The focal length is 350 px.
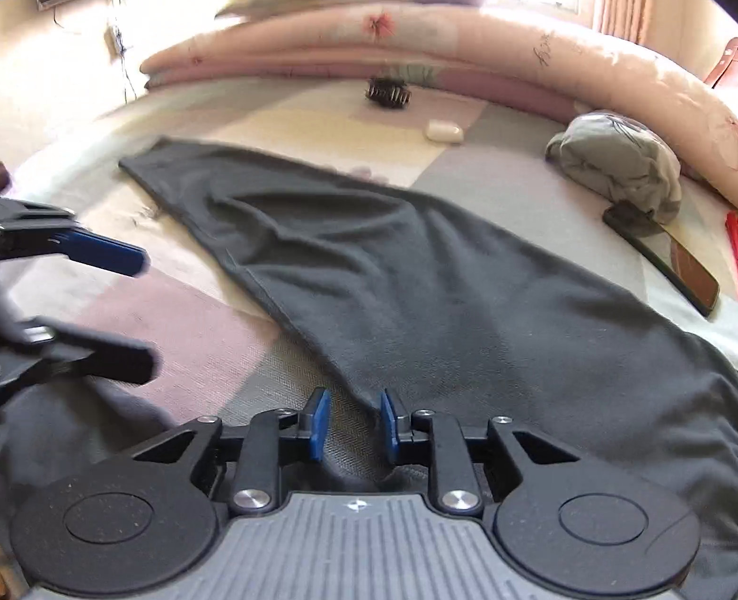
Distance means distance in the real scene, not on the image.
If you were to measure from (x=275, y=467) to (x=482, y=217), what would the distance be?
27.7cm

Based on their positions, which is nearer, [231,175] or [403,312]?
[403,312]

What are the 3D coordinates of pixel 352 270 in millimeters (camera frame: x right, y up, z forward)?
(-11, 20, 242)

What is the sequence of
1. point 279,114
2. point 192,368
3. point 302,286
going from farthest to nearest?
point 279,114
point 302,286
point 192,368

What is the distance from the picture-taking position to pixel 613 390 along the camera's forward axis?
0.169 metres

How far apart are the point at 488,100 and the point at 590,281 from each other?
527 millimetres

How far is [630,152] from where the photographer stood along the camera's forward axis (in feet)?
0.976

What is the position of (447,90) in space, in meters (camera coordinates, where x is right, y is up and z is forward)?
(0.161, 0.427, 0.617)

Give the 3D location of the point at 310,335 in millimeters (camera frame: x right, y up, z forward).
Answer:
(-33, -20, 197)

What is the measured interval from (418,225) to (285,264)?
10.8cm

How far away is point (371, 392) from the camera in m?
0.168

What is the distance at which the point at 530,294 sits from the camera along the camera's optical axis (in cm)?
22.6

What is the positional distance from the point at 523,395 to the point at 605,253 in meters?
0.194

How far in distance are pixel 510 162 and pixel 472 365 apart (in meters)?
0.306

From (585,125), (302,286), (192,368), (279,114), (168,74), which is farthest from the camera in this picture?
(168,74)

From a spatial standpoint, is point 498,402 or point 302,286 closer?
point 498,402

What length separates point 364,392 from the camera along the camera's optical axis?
0.551 ft

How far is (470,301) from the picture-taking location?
0.216 meters

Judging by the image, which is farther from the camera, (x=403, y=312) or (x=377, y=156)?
(x=377, y=156)

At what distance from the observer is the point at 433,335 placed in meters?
0.200

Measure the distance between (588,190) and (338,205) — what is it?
0.296 metres

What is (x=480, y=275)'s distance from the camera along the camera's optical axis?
0.233 meters

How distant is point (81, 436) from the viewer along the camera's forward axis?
0.143 meters
